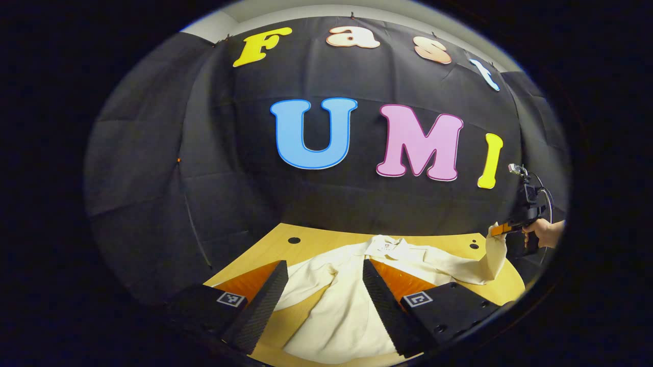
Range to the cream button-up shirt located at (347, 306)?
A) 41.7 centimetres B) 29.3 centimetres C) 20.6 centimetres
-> B
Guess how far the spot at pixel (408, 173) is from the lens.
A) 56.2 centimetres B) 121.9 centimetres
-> A
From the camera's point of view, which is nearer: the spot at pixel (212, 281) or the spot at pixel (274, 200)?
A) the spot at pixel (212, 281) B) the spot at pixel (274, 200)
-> A
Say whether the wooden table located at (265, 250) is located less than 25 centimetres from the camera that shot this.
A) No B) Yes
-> A
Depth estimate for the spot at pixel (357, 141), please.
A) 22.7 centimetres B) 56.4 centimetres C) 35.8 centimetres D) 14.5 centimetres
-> B
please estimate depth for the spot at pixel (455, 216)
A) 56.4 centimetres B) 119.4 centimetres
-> A
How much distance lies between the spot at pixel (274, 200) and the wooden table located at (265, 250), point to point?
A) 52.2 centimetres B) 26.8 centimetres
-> B
